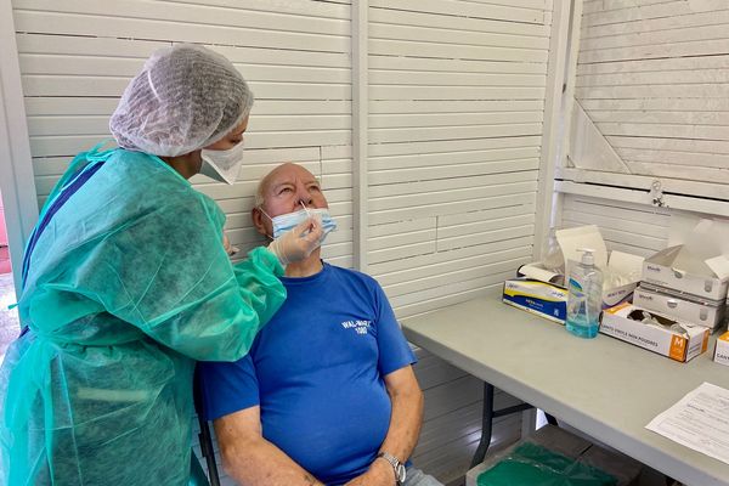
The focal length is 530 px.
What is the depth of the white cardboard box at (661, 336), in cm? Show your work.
Endpoints: (602, 314), (707, 348)
Physical size ~ 33.5 cm
Size in the image = sqrt((707 - 602)**2 + (348 - 314)**2) = 110 px
Depth = focal length * physical size / size in the image = 530 * 33.5 / 110 = 161.4 cm
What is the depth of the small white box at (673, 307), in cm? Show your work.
Endpoints: (632, 296), (724, 317)
Physical size ~ 30.3 cm
Size in the image = sqrt((724 - 632)**2 + (317 - 296)**2) = 94 px
Depth = focal length * physical size / size in the image = 530 * 30.3 / 94 = 170.8 cm
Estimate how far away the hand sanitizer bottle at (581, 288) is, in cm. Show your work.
Endpoints: (587, 249), (582, 337)
Physical size ~ 28.5 cm
Size in the image = sqrt((587 - 582)**2 + (337 - 249)**2) = 88 px
Depth = focal length * physical size / size in the image = 530 * 28.5 / 88 = 171.6 cm
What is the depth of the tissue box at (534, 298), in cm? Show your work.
Endpoints: (503, 286), (566, 307)
Physical size ~ 23.8 cm
Size in the image = sqrt((566 - 503)**2 + (307 - 286)**2) = 66 px
Depth = focal length * physical size / size in the image = 530 * 23.8 / 66 = 191.1 cm
